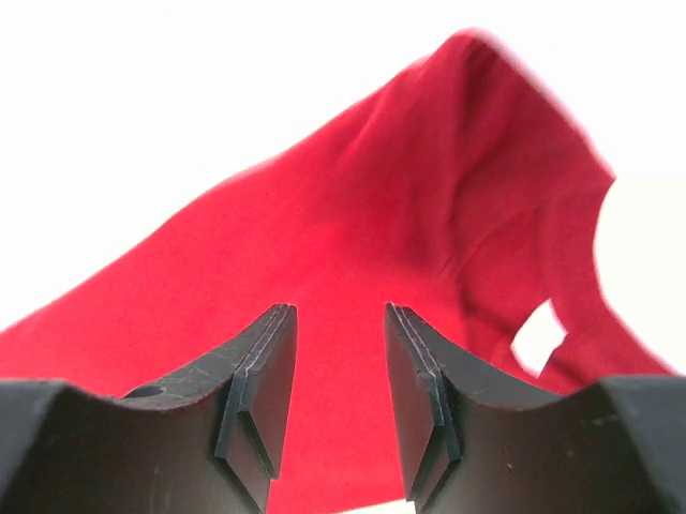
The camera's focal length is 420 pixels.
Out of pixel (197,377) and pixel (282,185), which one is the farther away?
pixel (282,185)

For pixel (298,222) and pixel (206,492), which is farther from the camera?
pixel (298,222)

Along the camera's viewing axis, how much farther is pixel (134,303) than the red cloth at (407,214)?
roughly 1.6 inches

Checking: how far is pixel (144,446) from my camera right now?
roughly 1.8 inches

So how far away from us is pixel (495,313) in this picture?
roughly 8.3 inches

